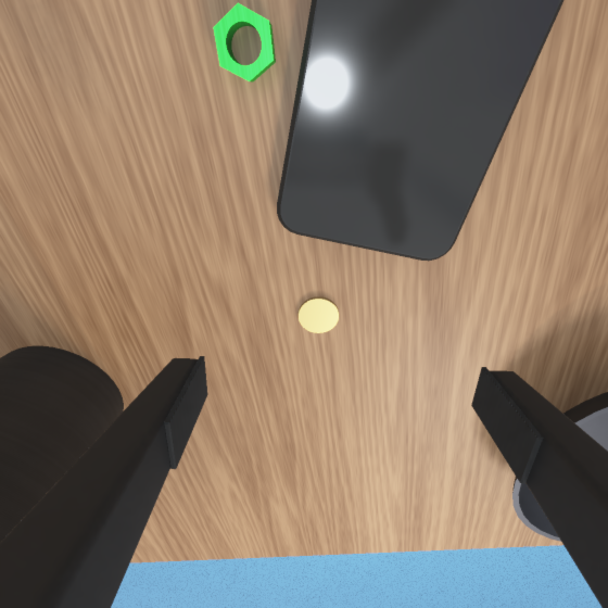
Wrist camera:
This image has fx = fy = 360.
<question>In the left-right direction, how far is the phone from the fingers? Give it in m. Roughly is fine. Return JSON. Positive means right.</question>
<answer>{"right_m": 0.02}</answer>
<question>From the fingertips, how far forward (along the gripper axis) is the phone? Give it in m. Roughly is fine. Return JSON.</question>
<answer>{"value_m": 0.05}</answer>
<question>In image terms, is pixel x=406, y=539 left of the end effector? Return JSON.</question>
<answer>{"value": false}</answer>
